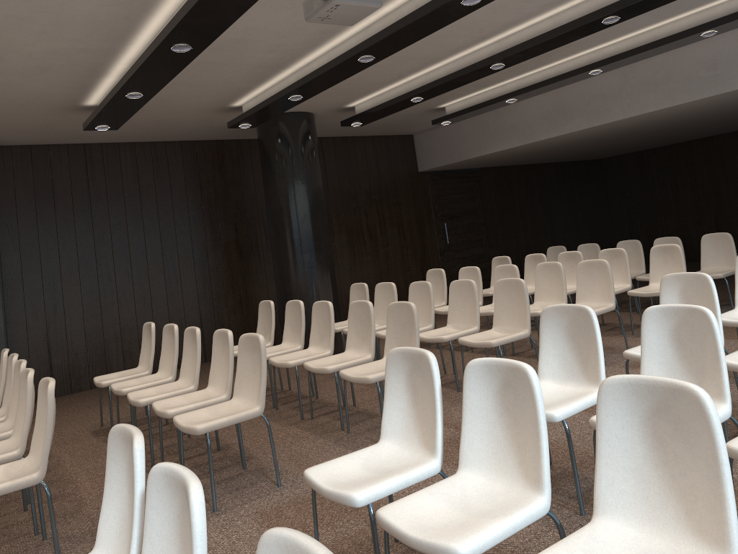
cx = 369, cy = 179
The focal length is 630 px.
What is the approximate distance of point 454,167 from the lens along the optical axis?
1163cm

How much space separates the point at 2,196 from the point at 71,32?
4.19 meters

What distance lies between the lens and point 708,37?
6306 mm

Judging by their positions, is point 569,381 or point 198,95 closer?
point 569,381

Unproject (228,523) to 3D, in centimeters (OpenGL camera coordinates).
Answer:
(-76, -185, -340)

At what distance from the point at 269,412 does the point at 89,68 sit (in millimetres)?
3368

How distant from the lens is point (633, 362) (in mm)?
5600

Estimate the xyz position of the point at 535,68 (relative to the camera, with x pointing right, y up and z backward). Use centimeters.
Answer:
(202, 134, -763)

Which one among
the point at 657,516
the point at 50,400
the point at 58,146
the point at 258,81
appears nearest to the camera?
the point at 657,516

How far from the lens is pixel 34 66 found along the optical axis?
5.12 m

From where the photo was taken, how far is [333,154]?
1053cm

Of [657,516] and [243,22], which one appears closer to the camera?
[657,516]

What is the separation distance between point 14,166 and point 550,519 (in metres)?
7.41

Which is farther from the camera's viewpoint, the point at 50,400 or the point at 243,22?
the point at 243,22

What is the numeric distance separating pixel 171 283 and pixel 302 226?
216cm

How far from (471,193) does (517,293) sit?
685 cm

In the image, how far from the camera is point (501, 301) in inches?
218

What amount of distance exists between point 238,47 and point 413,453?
146 inches

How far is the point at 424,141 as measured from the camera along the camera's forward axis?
1130 centimetres

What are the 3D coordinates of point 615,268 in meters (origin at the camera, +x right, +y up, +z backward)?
(2.87, -1.04, -7.35)

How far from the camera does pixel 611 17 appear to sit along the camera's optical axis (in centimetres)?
519

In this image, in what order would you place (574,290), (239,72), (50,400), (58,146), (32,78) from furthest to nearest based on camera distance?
1. (58,146)
2. (574,290)
3. (239,72)
4. (32,78)
5. (50,400)

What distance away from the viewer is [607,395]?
1956 millimetres
